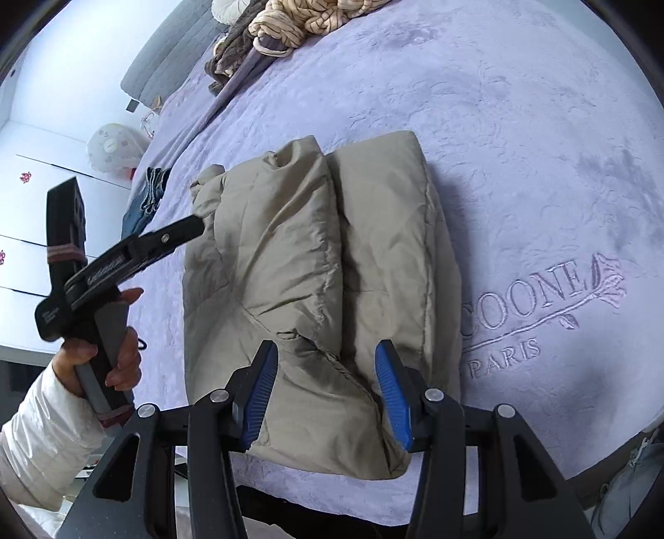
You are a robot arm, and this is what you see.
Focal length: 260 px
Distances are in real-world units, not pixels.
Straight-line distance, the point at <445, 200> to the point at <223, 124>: 588mm.
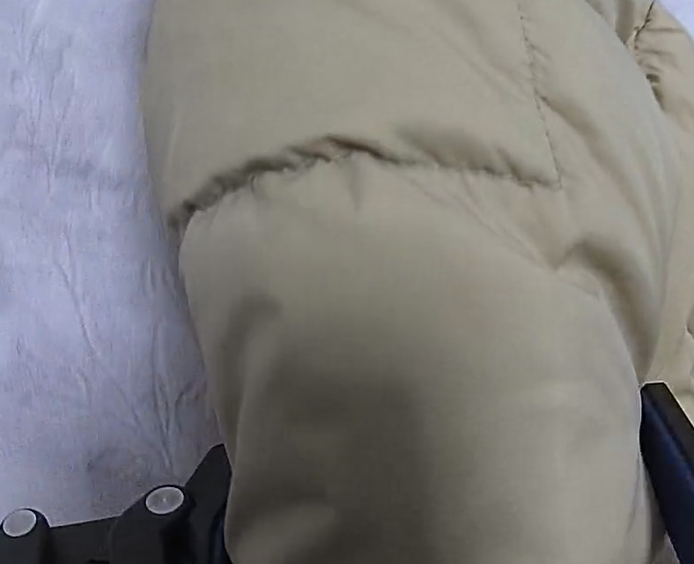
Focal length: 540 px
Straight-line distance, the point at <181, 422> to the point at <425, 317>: 154mm.
